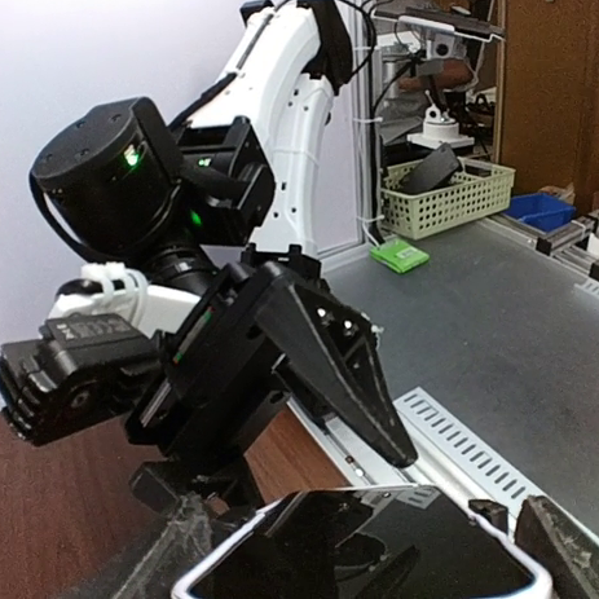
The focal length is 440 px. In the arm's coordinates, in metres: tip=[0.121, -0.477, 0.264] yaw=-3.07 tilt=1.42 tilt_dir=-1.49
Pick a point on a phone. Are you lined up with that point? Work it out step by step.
Phone: at (365, 554)
Spot straight below the gripper: (361, 527)
Error right in the image ≈ 0.002 m
Error up in the image ≈ -0.012 m
Image right, in the arm's axes = (cos(yaw), sin(yaw)) = (cos(-3.07), sin(-3.07)) = (-0.997, -0.072)
Image up, in the arm's axes = (-sin(yaw), cos(yaw)) = (0.072, -0.997)
Move = error right · image right + error up · image up = 0.002 · (-0.997, -0.072) + (-0.012) · (0.072, -0.997) = (-0.003, 0.012) m
New position = tip + move = (0.121, -0.477) + (-0.003, 0.012) = (0.118, -0.465) m
Length of the move = √((-0.003)² + 0.012²) = 0.012 m
Lined up (within 0.02 m)? 0.012 < 0.02, so yes
